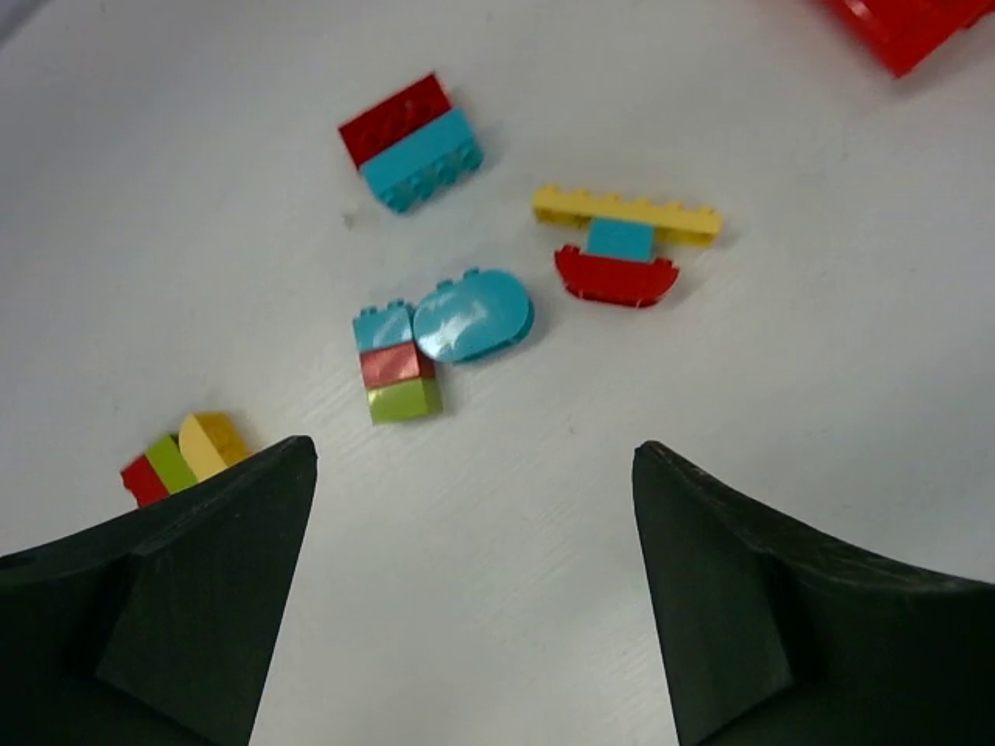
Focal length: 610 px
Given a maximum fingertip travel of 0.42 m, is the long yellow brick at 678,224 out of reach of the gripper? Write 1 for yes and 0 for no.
0

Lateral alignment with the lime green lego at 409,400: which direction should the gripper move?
left

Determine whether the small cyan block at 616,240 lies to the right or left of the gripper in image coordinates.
right

